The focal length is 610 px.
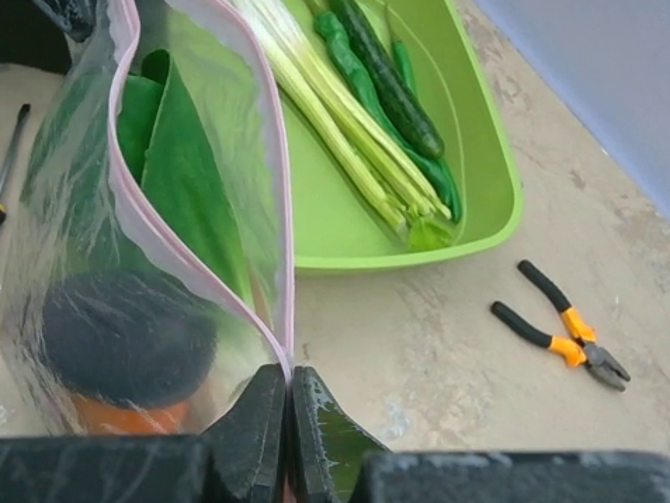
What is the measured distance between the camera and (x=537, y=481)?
3.4 centimetres

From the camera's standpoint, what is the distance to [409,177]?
1.815 feet

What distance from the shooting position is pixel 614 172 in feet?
2.301

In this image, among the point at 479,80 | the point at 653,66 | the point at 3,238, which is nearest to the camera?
the point at 3,238

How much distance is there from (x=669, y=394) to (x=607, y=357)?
0.082 metres

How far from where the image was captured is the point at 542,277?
58.8 centimetres

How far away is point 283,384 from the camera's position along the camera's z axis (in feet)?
0.404

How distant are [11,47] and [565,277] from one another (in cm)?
53.7

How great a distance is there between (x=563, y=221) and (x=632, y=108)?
0.165 metres

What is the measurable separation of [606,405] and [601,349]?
0.050 meters

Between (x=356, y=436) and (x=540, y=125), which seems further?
(x=540, y=125)

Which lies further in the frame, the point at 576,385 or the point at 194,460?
the point at 576,385

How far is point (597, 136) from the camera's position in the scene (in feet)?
2.346

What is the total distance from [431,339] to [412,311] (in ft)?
0.094

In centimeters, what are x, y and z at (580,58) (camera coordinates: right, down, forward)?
(27.9, -22.1, 70.0)

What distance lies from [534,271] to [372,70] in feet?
0.812

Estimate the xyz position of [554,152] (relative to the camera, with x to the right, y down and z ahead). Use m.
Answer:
(0.239, -0.109, 0.678)

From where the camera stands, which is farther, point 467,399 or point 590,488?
point 467,399

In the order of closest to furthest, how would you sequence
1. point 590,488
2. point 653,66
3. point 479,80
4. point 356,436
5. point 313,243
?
point 590,488 → point 356,436 → point 313,243 → point 479,80 → point 653,66

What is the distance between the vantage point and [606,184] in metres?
0.687

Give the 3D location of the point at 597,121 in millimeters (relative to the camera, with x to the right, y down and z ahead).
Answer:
(302, -151, 715)

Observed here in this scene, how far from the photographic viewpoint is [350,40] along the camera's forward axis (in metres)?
0.608

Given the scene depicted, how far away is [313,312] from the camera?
0.498 m
